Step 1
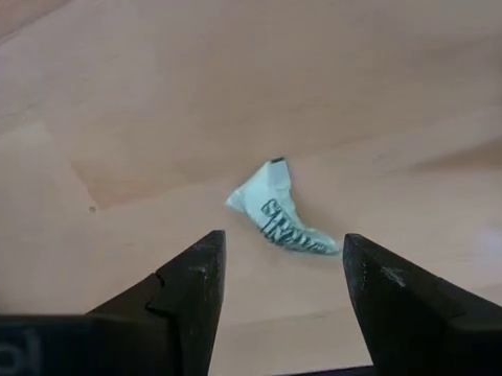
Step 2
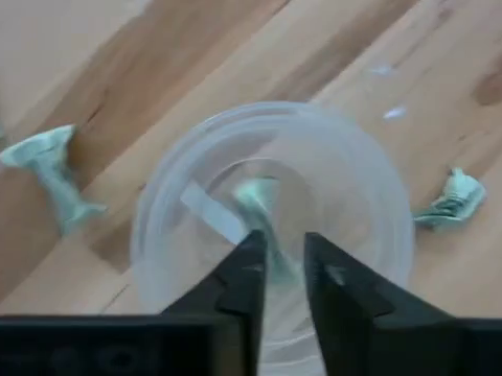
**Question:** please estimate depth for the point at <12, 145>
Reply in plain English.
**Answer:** The camera is 166 millimetres from the point at <12, 145>.

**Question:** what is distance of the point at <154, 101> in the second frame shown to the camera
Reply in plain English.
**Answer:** It's 172 millimetres away.

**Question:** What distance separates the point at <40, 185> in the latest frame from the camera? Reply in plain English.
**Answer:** The depth is 169 millimetres.

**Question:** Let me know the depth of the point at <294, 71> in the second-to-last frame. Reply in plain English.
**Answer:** Depth: 119 millimetres.

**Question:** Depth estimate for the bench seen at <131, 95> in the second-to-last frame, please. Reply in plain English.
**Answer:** 129 millimetres.

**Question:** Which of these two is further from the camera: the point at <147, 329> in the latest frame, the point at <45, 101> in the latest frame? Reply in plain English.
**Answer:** The point at <45, 101> in the latest frame lies farther out.

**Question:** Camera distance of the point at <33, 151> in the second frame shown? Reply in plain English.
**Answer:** Depth: 156 millimetres.

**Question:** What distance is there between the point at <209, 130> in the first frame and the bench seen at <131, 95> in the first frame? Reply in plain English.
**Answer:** 32 millimetres or so.

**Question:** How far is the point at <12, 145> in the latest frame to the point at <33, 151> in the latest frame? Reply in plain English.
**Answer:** Close to 19 millimetres.

